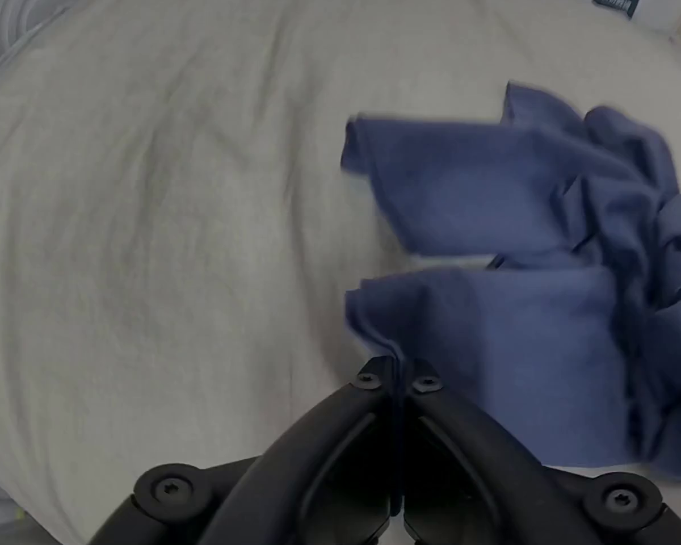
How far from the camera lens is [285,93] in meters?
0.222

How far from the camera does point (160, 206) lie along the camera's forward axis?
18.1cm

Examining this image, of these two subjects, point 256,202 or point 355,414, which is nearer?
point 355,414

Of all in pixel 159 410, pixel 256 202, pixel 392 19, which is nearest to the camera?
pixel 159 410

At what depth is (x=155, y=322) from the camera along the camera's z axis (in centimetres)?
15.2

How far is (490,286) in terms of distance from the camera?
0.128 m

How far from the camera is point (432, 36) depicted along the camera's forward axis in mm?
267

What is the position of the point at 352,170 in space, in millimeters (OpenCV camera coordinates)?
(6, -60, 185)

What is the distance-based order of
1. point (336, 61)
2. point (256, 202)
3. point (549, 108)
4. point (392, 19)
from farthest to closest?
point (392, 19) → point (336, 61) → point (549, 108) → point (256, 202)

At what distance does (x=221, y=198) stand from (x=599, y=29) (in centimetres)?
71.4

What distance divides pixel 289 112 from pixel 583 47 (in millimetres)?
433

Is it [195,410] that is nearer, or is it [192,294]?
[195,410]

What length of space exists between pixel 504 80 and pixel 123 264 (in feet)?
1.090

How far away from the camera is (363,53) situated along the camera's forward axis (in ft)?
0.807

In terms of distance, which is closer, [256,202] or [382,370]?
[382,370]

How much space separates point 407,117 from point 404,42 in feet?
0.408

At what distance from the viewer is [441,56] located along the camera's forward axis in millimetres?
246

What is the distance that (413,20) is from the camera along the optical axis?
0.285 metres

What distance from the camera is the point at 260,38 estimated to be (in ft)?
0.861

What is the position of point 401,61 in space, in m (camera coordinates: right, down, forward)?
(0.048, -0.188, 0.242)

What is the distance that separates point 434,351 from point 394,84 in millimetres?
208

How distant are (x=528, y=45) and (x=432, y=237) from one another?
0.320 m

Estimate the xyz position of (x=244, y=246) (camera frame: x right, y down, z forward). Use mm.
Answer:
(-51, -13, 168)
